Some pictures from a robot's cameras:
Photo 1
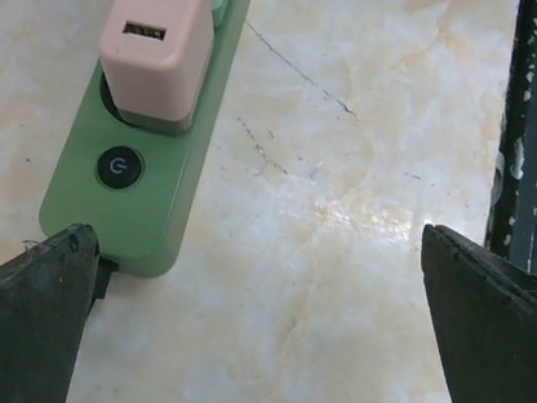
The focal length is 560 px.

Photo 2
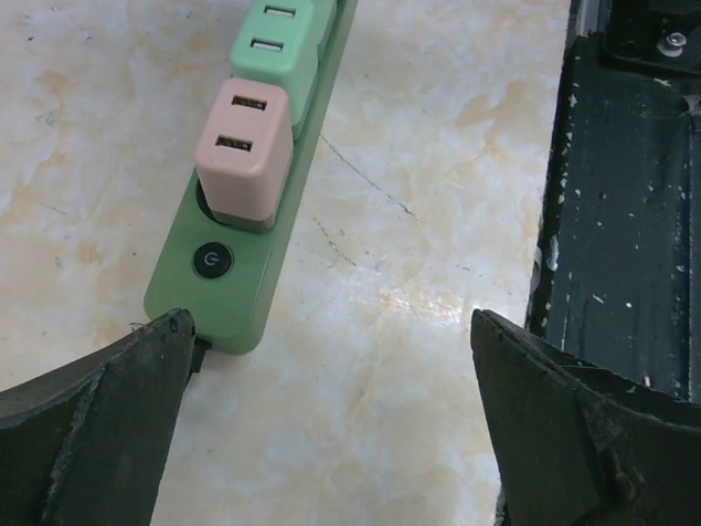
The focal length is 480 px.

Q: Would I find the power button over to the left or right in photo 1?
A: left
